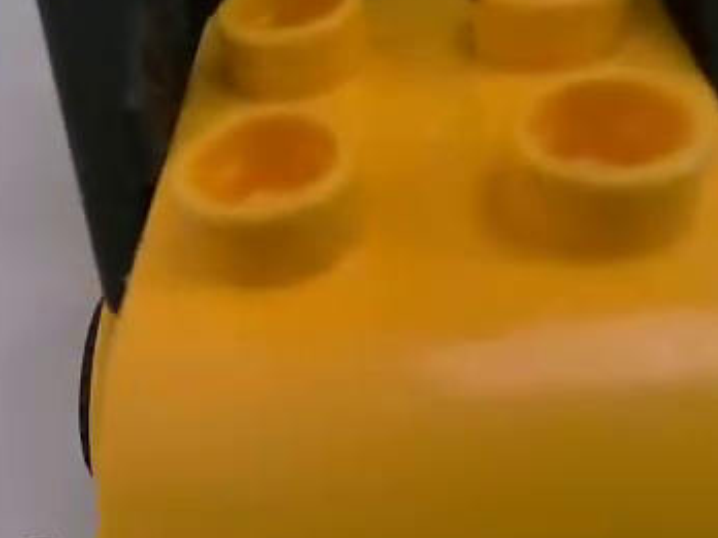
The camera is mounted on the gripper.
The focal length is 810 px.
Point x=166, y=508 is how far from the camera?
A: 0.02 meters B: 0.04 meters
B
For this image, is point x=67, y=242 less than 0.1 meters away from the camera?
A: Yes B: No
B
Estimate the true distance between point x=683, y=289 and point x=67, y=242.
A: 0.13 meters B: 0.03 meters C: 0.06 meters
A
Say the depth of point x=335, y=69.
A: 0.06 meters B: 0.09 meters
A
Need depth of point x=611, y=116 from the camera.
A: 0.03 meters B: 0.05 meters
B
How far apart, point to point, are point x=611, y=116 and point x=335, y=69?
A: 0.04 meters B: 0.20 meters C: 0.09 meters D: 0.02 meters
D
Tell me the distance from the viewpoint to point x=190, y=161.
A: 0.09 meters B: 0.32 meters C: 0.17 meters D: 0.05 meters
D
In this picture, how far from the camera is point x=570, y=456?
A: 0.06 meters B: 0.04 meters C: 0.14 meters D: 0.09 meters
B
